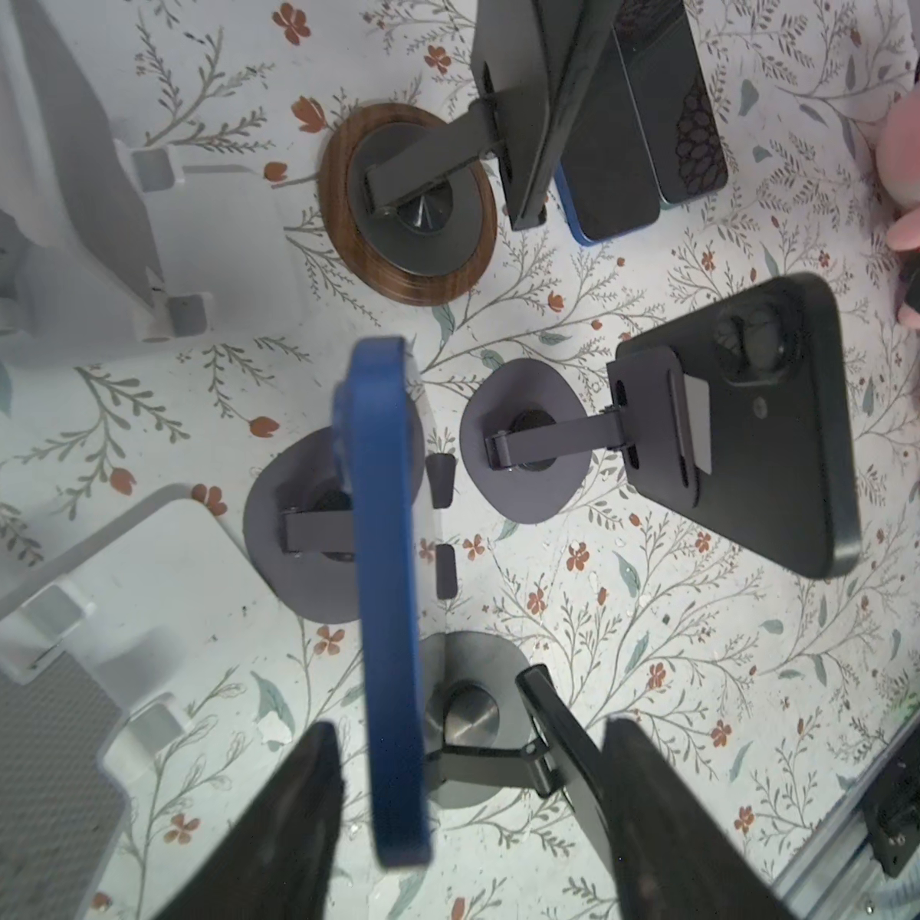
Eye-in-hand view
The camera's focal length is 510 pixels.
Suppose a fan blew on the dark phone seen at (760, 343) from the side that faces away from the centre of the picture. Which way would it get pushed, right or left?
=> left
In a 180-degree rotated copy of this photo, is the gripper to the right of the dark phone?
=> yes
